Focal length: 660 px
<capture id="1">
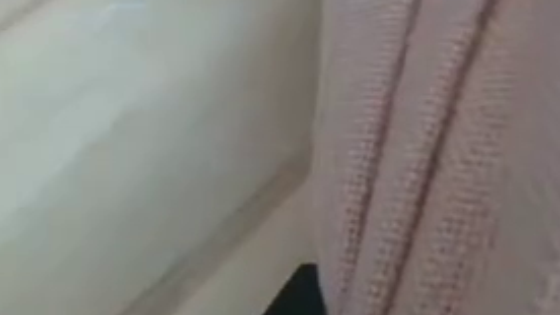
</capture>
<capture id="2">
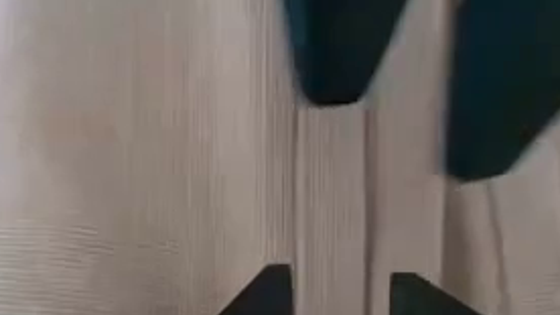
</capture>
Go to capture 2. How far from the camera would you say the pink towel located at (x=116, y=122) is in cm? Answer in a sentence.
The z-distance from the camera to the pink towel located at (x=116, y=122) is 14.0 centimetres.
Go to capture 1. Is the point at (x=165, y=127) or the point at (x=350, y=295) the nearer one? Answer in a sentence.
Checking the point at (x=165, y=127) against the point at (x=350, y=295), the one with less depth is the point at (x=350, y=295).
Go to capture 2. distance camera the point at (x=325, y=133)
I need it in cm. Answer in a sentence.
The depth of the point at (x=325, y=133) is 14.3 centimetres.
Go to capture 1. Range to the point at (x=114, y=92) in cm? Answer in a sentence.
The camera depth at the point at (x=114, y=92) is 16.5 centimetres.
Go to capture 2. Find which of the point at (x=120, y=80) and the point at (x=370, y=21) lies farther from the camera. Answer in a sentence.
Between the point at (x=370, y=21) and the point at (x=120, y=80), the one that lies farther from the camera is the point at (x=120, y=80).
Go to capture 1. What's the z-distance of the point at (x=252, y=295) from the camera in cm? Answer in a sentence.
The camera is separated from the point at (x=252, y=295) by 15.8 centimetres.
